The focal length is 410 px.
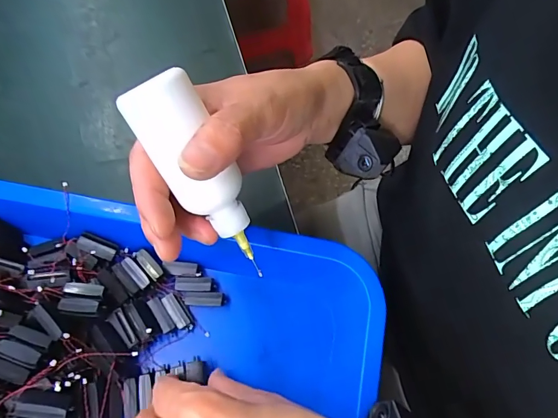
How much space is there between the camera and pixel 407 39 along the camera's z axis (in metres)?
0.382

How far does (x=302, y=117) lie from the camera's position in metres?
0.243

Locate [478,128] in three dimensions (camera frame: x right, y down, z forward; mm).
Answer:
(122, -49, 252)

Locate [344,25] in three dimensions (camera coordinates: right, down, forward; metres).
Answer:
(0.211, -0.592, 1.331)

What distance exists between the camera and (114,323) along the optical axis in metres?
0.281

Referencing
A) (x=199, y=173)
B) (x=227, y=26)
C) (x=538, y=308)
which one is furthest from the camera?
(x=227, y=26)

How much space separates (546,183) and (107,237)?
11.18 inches

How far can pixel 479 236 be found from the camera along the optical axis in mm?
258

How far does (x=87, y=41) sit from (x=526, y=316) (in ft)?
1.366

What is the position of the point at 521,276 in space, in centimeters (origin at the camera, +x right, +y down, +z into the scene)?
(13.6, 3.8, 23.2)

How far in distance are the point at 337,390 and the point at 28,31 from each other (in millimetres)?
415

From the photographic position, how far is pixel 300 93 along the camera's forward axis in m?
0.239

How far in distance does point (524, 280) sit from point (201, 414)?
18.6cm

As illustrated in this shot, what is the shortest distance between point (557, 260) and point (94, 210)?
0.925 ft

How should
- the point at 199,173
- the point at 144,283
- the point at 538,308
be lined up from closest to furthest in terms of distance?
1. the point at 199,173
2. the point at 538,308
3. the point at 144,283

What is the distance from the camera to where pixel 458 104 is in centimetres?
27.2

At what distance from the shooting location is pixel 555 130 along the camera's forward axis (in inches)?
8.42

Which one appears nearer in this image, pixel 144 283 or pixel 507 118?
pixel 507 118

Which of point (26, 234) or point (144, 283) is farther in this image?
point (26, 234)

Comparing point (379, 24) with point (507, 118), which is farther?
point (379, 24)

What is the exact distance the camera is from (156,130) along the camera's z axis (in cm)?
19.8

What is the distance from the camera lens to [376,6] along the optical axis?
4.497 feet

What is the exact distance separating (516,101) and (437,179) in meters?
0.072
